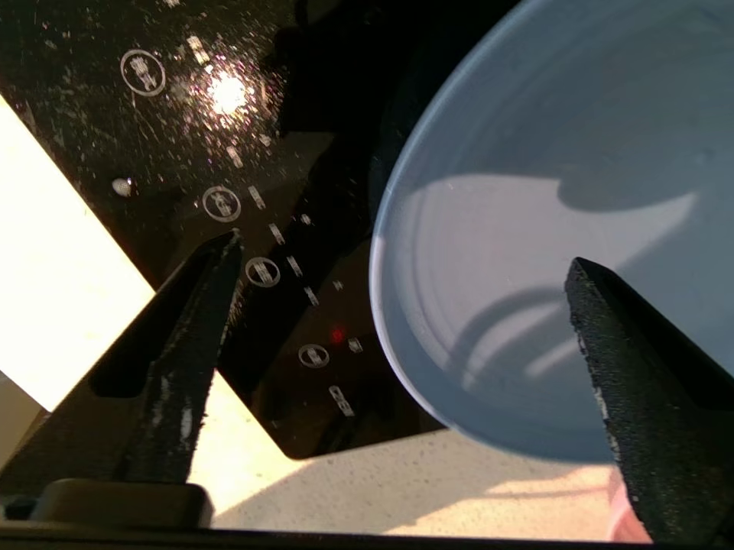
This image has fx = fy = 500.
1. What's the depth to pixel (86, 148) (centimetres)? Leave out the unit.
15.5
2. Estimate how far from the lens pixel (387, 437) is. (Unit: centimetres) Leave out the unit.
25.2
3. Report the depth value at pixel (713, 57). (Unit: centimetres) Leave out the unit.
14.2
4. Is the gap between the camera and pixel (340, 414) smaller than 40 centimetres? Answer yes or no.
Yes
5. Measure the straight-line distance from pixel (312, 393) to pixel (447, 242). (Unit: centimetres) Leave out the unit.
10.3
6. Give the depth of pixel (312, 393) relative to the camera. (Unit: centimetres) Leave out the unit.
23.1
